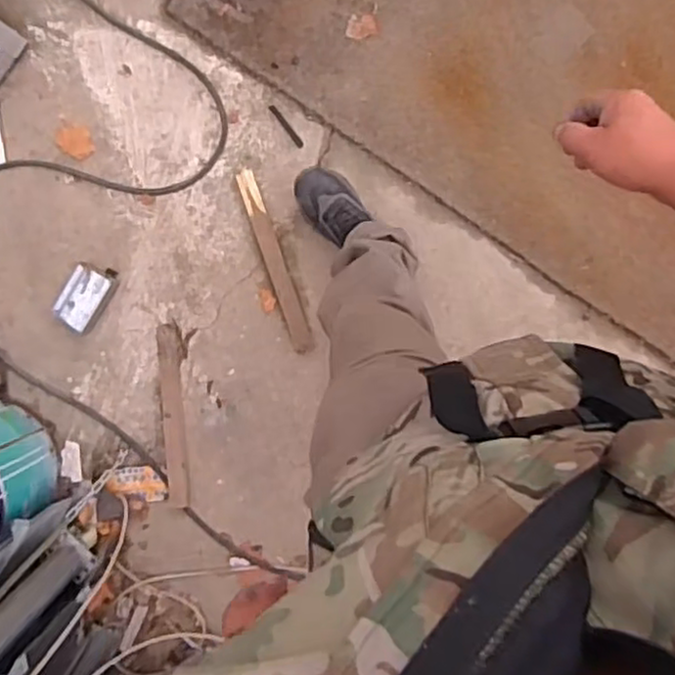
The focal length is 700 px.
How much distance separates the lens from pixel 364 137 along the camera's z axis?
4.463 feet

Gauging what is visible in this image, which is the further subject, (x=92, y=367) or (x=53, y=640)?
(x=92, y=367)

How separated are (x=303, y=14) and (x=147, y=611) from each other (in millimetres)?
1247

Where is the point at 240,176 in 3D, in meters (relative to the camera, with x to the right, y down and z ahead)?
(-0.195, -0.323, 1.364)

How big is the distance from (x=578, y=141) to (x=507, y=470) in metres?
0.34

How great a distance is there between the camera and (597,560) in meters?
0.30

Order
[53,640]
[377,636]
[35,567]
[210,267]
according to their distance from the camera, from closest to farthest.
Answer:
[377,636], [53,640], [35,567], [210,267]

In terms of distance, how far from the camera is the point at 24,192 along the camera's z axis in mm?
1408

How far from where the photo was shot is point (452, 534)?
0.30m

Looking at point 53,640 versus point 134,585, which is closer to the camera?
point 53,640

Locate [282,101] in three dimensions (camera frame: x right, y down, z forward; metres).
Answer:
(-0.110, -0.474, 1.355)

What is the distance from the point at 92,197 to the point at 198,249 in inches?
9.98

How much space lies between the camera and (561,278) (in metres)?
1.39

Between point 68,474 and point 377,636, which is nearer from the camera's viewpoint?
point 377,636

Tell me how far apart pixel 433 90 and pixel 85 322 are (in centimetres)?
84.2

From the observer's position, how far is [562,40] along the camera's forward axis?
133.7 cm

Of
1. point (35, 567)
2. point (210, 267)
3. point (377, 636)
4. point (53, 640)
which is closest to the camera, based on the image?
point (377, 636)

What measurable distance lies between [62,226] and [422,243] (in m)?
0.75

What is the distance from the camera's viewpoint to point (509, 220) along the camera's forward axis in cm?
138.2

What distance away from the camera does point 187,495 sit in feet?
4.74

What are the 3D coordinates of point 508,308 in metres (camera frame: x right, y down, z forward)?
(0.332, -0.061, 1.413)

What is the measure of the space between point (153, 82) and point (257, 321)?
1.757 ft

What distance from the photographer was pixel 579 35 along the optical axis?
52.73 inches
